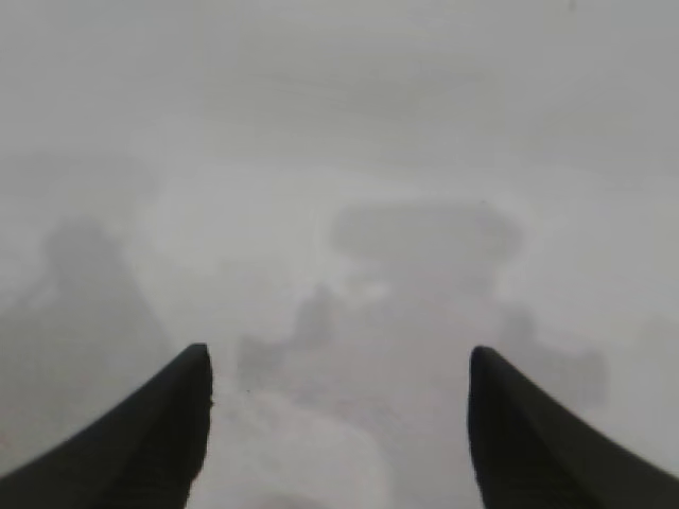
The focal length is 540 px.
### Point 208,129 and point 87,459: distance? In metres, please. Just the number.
0.238

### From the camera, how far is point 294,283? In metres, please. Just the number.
0.276

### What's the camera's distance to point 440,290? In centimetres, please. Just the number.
26.4

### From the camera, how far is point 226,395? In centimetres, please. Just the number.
27.5

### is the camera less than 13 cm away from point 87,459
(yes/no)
Yes.

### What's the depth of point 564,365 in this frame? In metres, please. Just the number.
0.251

